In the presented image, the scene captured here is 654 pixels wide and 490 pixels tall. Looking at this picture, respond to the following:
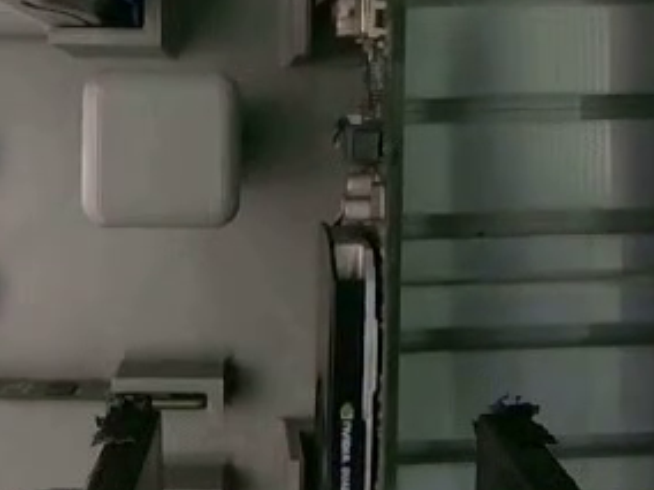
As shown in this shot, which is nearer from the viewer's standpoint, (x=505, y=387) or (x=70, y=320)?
(x=70, y=320)

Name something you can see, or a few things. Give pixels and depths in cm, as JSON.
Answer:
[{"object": "grey holder tray", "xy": [229, 293], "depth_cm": 30.8}, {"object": "gpu", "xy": [353, 350], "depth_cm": 23.7}]

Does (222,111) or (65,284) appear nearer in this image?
(222,111)

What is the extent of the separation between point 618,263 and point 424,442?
91 millimetres

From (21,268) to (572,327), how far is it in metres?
0.190

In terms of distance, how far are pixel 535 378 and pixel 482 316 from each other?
29 millimetres

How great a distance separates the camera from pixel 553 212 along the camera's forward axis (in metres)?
0.317

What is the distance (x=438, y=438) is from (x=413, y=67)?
129mm

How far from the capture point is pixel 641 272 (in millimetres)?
321

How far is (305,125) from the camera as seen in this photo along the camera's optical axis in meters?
0.303

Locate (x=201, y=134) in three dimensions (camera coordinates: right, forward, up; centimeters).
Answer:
(-2.3, 16.3, 2.0)

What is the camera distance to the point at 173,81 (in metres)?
0.162

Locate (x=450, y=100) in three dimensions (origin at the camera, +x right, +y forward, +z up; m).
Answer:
(0.042, 0.310, 0.050)

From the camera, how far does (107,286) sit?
0.998 ft

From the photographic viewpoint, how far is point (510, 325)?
0.322 m

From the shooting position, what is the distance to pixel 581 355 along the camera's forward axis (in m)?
0.325

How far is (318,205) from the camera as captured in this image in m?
0.307

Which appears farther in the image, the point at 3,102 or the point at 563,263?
the point at 563,263
